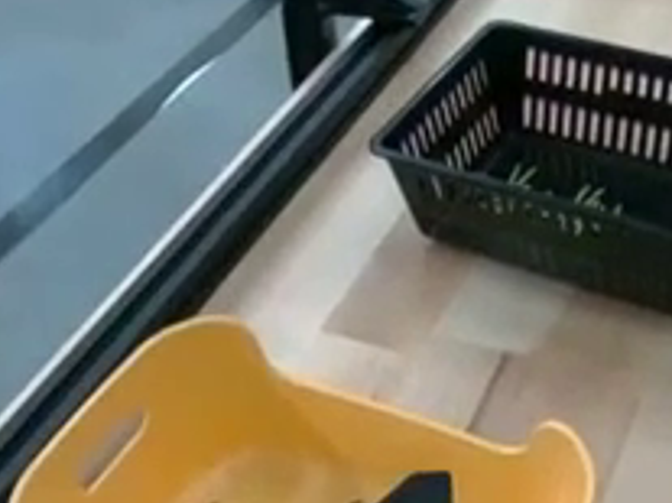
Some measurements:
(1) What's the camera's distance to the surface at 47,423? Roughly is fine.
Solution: 39cm
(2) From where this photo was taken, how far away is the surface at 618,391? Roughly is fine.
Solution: 38cm
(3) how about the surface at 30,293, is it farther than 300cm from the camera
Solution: nope
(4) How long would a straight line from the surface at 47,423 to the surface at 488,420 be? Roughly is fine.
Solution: 16cm
